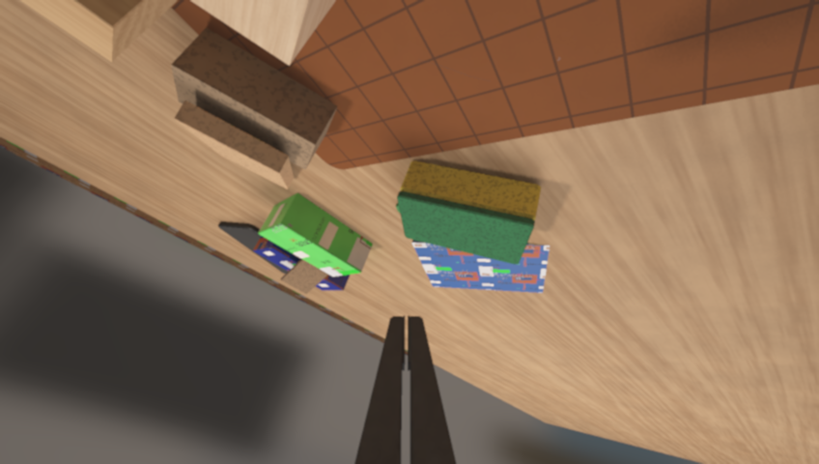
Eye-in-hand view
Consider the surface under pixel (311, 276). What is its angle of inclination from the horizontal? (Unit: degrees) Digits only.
42
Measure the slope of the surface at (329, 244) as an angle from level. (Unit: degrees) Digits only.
90
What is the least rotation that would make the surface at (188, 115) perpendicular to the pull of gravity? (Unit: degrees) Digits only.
68
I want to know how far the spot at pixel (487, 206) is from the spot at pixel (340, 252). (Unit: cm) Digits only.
19.8
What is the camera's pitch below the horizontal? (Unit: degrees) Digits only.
27
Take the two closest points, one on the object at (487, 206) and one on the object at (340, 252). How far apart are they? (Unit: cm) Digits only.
11.4
